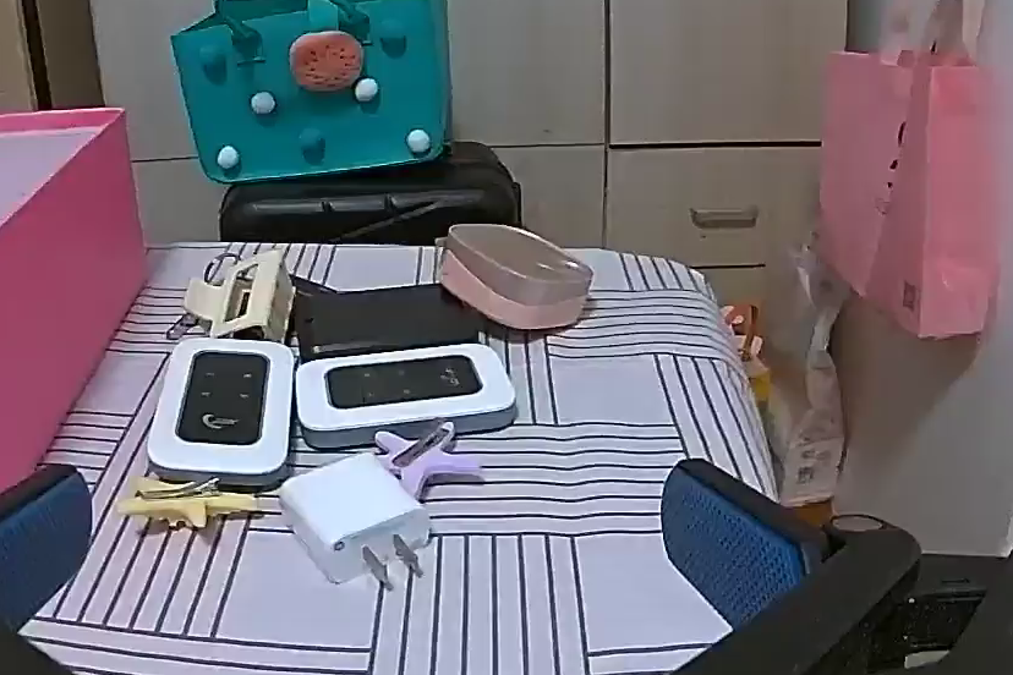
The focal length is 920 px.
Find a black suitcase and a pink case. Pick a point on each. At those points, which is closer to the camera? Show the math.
Black suitcase: pixel (372, 199), depth ≈ 107.5 cm
Pink case: pixel (512, 278), depth ≈ 46.6 cm
Depths: 46.6 < 107.5
Closer to the camera: pink case
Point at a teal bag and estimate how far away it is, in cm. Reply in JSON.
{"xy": [316, 76], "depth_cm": 103.1}
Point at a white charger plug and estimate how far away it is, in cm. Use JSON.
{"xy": [355, 519], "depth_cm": 32.7}
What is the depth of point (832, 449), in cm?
120.5
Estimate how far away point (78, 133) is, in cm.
53.0
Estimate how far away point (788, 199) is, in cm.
125.0
